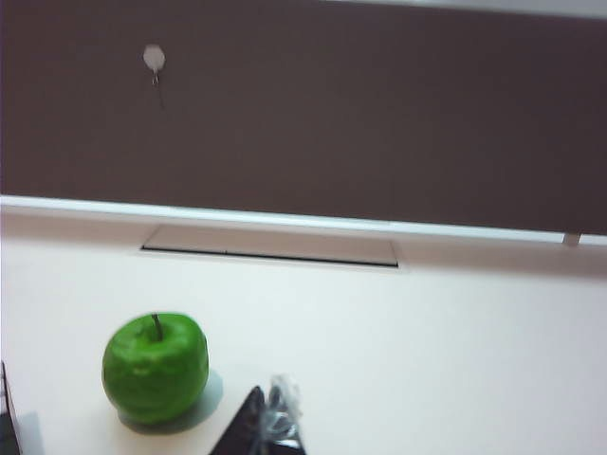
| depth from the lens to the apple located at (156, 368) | 0.31 m |
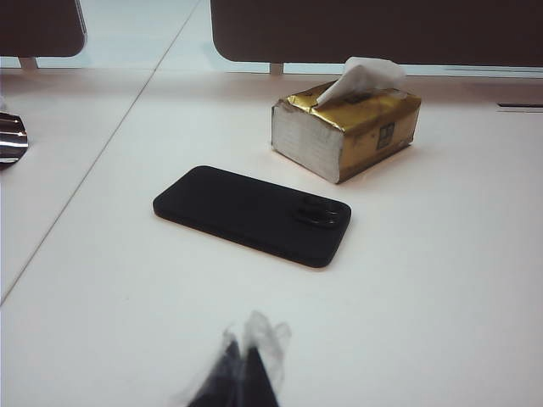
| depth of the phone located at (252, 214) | 0.32 m |
